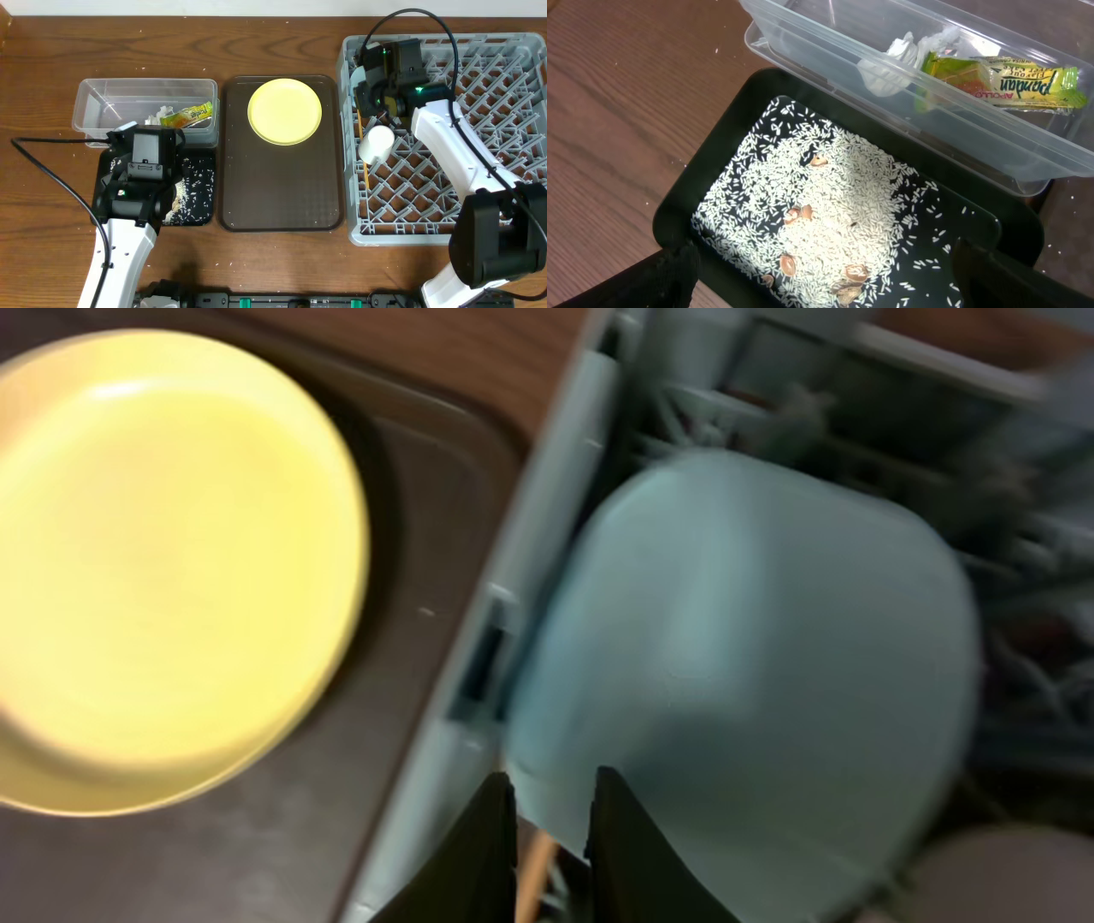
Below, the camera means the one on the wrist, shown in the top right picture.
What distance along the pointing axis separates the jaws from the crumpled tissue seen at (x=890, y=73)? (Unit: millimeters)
124
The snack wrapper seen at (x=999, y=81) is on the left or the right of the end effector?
right
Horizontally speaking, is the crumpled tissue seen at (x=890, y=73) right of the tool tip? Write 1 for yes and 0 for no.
1
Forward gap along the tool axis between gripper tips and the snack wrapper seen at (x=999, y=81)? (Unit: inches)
7.2
